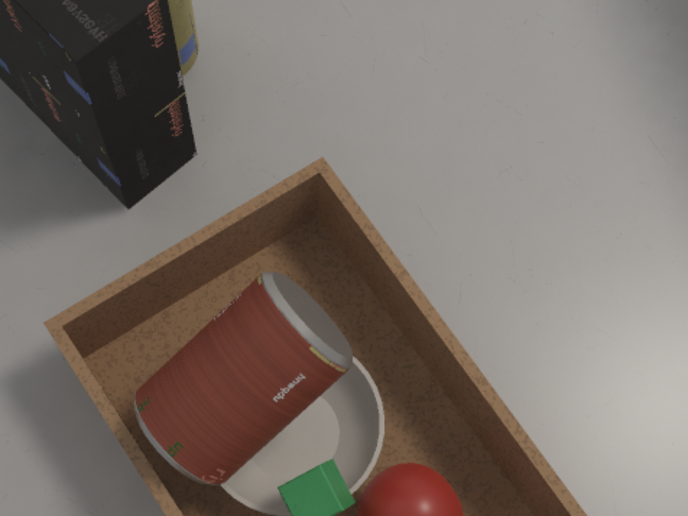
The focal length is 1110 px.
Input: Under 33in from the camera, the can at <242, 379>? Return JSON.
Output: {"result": true}
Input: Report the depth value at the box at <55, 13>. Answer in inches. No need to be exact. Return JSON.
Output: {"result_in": 24}
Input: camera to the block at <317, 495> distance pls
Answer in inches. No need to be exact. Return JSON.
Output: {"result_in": 25}
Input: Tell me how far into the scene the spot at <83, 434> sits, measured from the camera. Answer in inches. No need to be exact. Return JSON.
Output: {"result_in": 28}
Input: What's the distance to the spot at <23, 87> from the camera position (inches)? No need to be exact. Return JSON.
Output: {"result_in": 30}
